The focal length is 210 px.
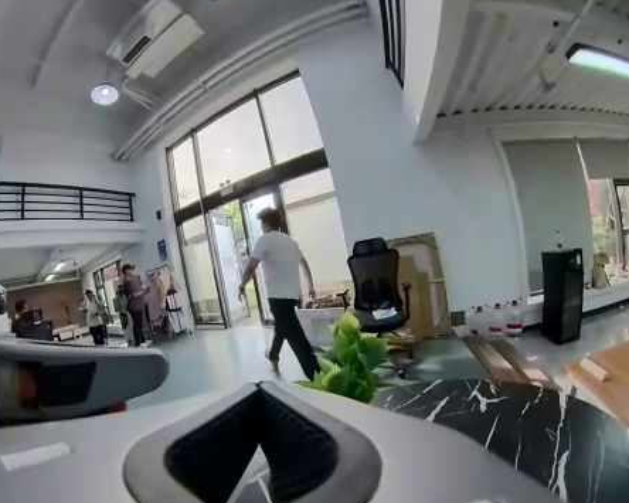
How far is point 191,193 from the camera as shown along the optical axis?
3.846m

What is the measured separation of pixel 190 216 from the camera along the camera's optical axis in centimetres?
385.9

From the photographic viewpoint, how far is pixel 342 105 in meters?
2.931

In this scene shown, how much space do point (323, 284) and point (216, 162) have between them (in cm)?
304.7

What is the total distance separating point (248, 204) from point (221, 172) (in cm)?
87.6

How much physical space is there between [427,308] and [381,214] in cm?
128.1

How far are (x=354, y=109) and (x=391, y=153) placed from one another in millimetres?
838

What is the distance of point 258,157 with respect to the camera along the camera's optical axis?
350.6 cm

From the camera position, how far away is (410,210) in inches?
107.72

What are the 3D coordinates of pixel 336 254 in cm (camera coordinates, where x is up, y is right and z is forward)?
(-4.0, 33.2, 327.9)

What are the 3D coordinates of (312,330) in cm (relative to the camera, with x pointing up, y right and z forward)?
(-101.4, -0.4, 264.3)

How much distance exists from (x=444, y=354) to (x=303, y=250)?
235.9 cm

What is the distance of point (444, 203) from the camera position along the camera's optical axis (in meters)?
2.622

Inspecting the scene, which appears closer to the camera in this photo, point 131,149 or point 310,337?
point 310,337

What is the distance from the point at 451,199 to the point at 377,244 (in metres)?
1.323

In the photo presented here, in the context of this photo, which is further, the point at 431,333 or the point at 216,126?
the point at 216,126

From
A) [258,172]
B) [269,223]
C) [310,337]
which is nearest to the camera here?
[269,223]

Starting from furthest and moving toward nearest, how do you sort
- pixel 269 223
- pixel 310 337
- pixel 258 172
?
pixel 258 172, pixel 310 337, pixel 269 223

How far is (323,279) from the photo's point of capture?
3.333m

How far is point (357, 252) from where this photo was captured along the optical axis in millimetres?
2259

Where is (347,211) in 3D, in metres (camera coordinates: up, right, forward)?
(0.541, 0.458, 2.980)

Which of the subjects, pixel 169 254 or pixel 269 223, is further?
pixel 169 254

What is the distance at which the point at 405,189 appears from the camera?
2748mm
